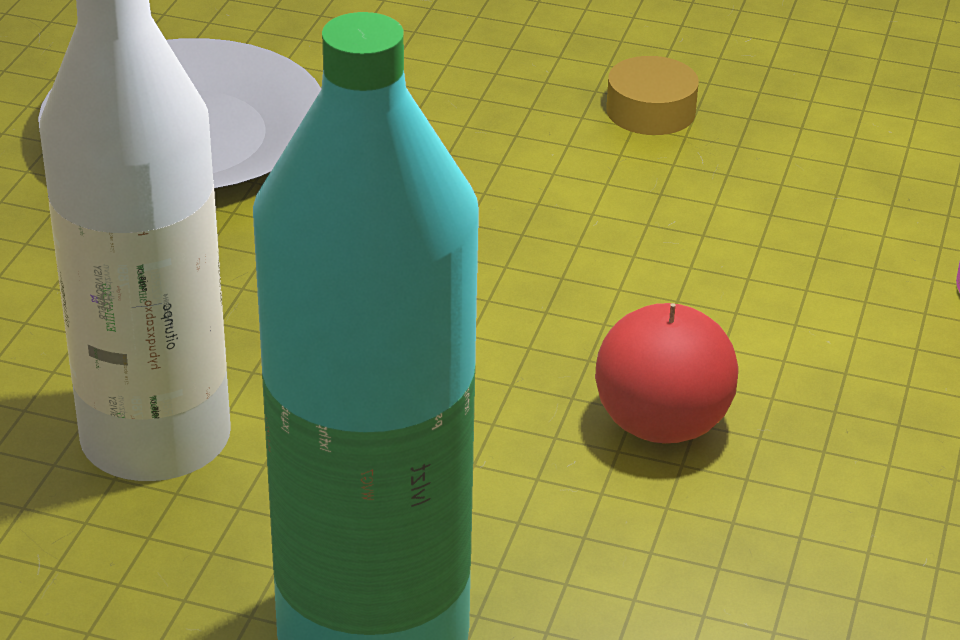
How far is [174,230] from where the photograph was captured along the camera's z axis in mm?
960

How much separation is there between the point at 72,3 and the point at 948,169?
23.02 inches

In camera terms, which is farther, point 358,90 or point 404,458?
point 404,458

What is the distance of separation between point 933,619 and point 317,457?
1.029ft

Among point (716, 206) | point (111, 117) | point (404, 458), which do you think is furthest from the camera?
point (716, 206)

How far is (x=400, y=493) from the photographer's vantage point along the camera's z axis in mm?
862

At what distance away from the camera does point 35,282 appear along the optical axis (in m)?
1.170

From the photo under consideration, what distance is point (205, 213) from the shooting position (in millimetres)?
974

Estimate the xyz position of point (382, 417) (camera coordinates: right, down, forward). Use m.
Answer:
(-0.038, 0.038, 0.835)

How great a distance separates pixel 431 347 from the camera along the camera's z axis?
82.4 centimetres

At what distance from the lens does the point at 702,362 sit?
1033 mm

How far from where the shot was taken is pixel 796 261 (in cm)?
119.8

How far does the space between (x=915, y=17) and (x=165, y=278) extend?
653 mm

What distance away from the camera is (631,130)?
1.302 metres

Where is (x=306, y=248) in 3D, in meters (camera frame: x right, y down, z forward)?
(-0.065, -0.027, 0.794)

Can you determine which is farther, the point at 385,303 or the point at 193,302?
the point at 193,302

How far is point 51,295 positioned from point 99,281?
0.200 m
